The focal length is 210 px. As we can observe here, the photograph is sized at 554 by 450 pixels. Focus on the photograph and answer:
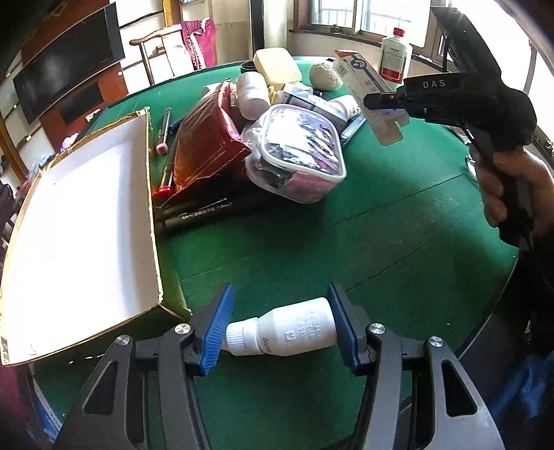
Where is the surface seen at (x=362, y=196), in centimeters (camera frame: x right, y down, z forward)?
(8.0, -3.7, 18.9)

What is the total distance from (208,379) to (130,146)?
321mm

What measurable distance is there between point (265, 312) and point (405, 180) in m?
0.203

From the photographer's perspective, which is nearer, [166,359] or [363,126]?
[166,359]

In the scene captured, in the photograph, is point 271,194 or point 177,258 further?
point 271,194

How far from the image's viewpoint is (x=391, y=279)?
0.142 metres

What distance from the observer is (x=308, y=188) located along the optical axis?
0.142 metres

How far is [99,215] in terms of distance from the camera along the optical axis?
17.8 cm

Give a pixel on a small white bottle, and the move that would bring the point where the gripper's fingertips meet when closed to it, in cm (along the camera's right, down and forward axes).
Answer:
[291,332], offset (0.6, 1.1, -3.8)

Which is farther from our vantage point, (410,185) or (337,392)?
(410,185)

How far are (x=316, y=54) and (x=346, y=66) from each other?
174.0cm

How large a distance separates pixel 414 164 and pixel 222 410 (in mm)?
318

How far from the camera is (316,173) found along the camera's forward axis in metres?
0.132

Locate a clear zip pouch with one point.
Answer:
(298, 152)

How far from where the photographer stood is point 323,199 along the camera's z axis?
18.6cm

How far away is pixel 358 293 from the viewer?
5.43 inches

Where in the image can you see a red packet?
(208, 145)

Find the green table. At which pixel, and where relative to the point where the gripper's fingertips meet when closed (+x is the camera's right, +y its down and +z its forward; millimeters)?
(381, 242), offset (85, -29, 30)

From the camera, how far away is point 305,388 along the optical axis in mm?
106

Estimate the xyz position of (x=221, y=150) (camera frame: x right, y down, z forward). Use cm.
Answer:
(-4.1, -6.1, 14.1)

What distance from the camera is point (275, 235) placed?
164 mm
